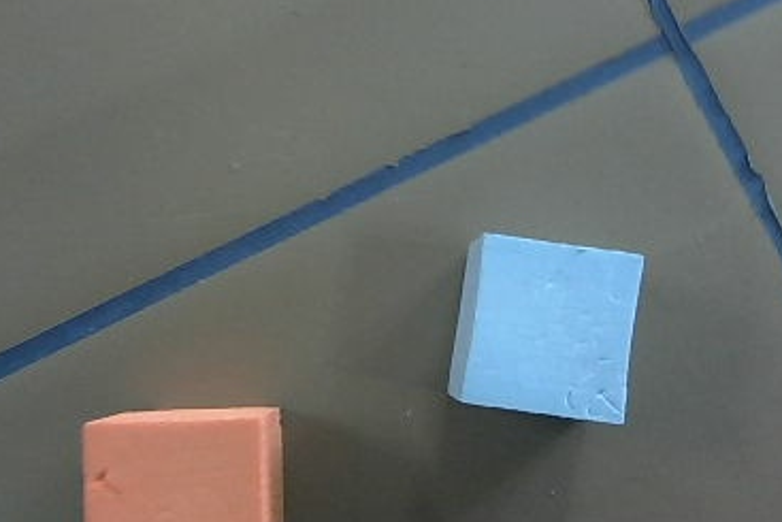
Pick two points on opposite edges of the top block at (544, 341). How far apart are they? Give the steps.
True size ≈ 6.1 cm
Edges: (535, 411), (558, 242)
Apparent size = √((558 − 535)² + (411 − 242)²) = 171 px
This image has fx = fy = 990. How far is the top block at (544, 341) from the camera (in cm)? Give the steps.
Depth = focal length × true size ÷ apparent size = 990 × 6.1 ÷ 171 = 35.3 cm
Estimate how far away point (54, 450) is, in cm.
40.8
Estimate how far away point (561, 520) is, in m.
0.411
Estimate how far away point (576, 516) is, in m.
0.411
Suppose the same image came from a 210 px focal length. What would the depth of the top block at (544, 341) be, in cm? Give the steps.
Depth = focal length × true size ÷ apparent size = 210 × 6.1 ÷ 171 = 7.5 cm
